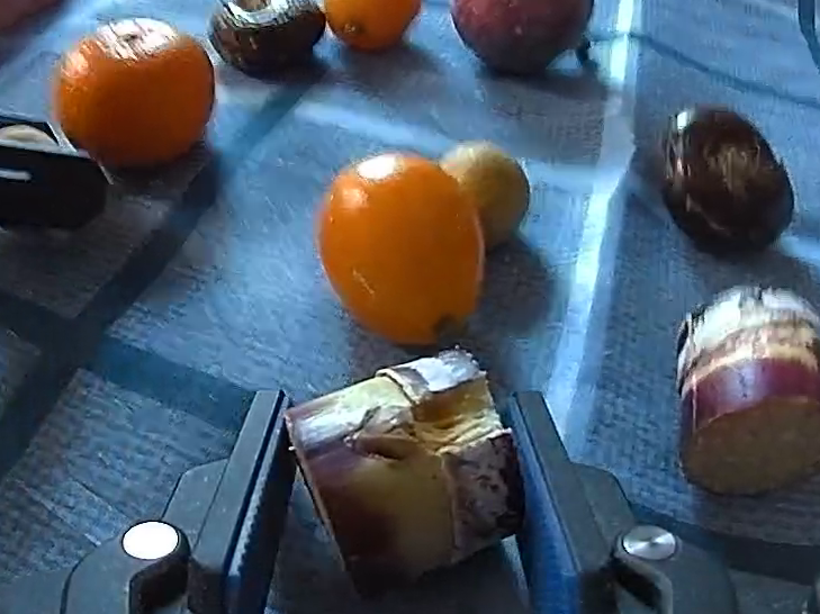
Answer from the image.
> Is the 2 centimeters opening of the gripper wide enough for the oval orange at (402,244)?
(A) No
(B) Yes
A
> In camera terms, the target is the purple passion fruit at (521,0): what left/right, up/down and forward/back move should the oval orange at (402,244) make to get there?
(A) 4.0 centimeters right, 7.8 centimeters down, 8.0 centimeters forward
(B) 4.0 centimeters left, 7.8 centimeters down, 8.0 centimeters forward
(C) 4.0 centimeters left, 7.8 centimeters up, 8.0 centimeters forward
(D) 4.0 centimeters right, 7.8 centimeters up, 8.0 centimeters forward
D
